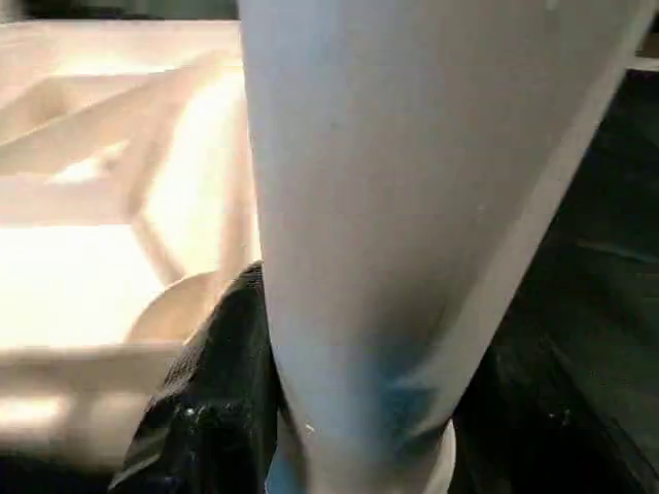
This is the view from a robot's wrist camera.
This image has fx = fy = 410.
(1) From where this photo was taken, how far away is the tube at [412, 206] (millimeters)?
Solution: 48 millimeters
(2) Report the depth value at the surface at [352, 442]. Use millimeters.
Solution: 78 millimeters
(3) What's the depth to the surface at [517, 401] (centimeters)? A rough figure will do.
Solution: 7 centimeters
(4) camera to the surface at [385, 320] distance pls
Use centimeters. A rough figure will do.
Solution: 6 centimeters
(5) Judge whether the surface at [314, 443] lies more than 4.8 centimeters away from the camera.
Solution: yes
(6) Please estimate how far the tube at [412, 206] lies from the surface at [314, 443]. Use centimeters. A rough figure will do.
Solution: 6 centimeters
